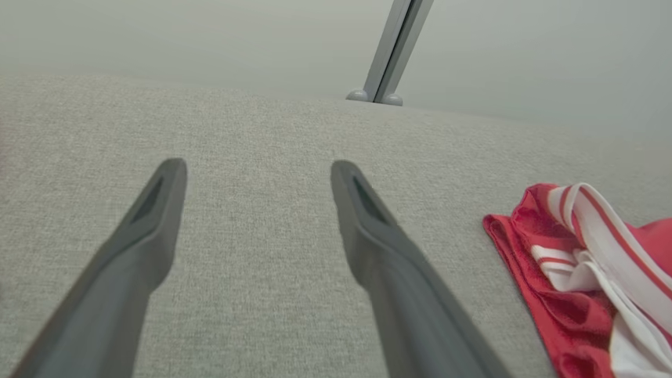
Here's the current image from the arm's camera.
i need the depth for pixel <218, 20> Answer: 584 mm
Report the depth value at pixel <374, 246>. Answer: 83 mm
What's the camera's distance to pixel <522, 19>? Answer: 687 mm
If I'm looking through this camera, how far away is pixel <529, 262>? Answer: 259 mm
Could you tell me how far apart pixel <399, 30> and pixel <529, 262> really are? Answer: 518 mm
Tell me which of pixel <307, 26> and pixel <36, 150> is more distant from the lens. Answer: Pixel <307, 26>
